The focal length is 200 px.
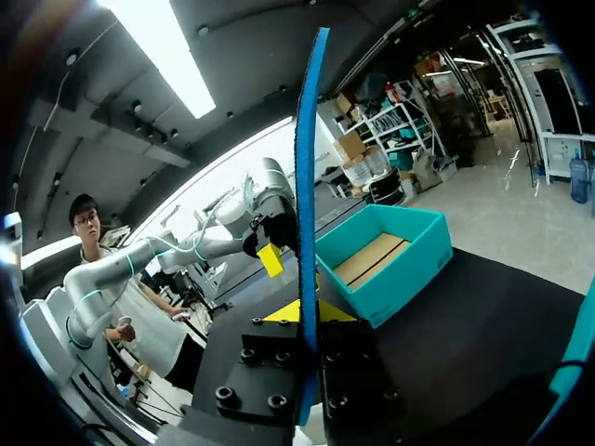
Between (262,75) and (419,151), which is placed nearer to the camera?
(419,151)

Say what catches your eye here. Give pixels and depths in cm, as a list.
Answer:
- insole [307,167]: 8.2 cm

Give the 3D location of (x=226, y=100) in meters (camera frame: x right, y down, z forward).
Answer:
(-1.800, -2.737, 3.236)

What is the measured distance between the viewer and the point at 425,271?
0.404 metres

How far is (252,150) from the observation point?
173.39 inches

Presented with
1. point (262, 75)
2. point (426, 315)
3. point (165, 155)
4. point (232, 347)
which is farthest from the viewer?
point (262, 75)

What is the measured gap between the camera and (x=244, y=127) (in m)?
4.243

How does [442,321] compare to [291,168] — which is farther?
[291,168]

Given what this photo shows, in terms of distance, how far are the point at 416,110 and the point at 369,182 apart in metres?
2.320

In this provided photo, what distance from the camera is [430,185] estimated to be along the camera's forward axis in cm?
255.8

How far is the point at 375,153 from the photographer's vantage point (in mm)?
2586

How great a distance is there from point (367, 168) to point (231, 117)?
3.610 metres

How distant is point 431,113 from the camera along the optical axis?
8.355 ft

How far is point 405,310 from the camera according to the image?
0.392 metres

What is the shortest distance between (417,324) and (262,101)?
542.1cm

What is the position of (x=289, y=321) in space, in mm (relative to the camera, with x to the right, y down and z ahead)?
(-10, 43, 82)

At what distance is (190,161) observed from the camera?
156.55 inches

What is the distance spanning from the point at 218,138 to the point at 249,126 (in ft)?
2.816
